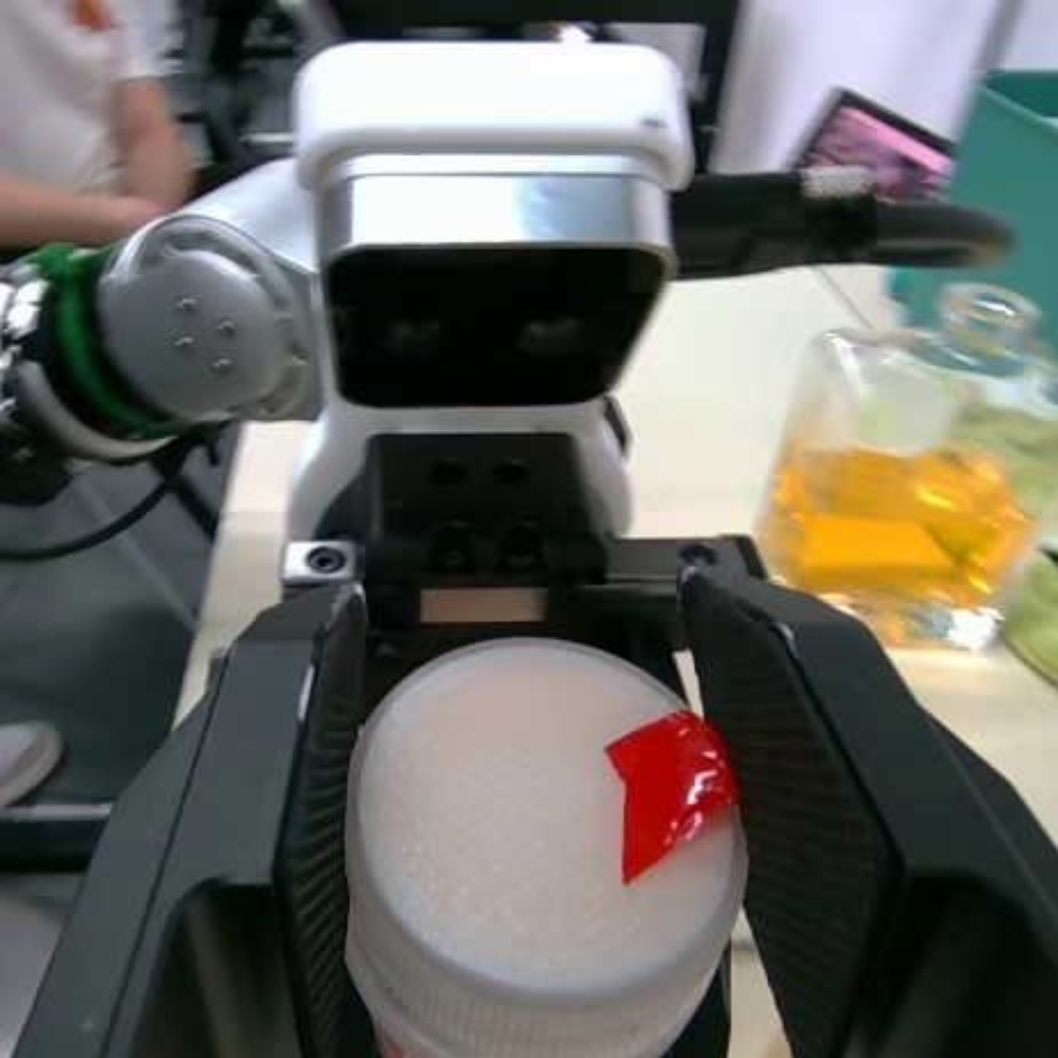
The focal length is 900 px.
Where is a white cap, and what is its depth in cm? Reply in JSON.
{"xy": [508, 958], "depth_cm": 8.0}
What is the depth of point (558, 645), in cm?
10.4
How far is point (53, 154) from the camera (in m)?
1.009
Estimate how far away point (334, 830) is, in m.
0.079
